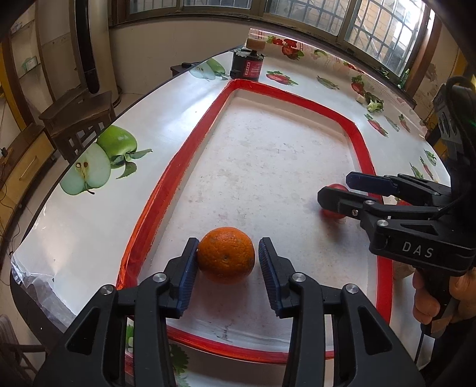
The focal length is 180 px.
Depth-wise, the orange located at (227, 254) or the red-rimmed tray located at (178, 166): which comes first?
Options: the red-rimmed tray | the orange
the orange
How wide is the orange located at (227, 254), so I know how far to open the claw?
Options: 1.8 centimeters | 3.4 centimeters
3.4 centimeters
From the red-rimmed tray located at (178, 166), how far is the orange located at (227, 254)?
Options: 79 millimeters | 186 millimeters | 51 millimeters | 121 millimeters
79 millimeters
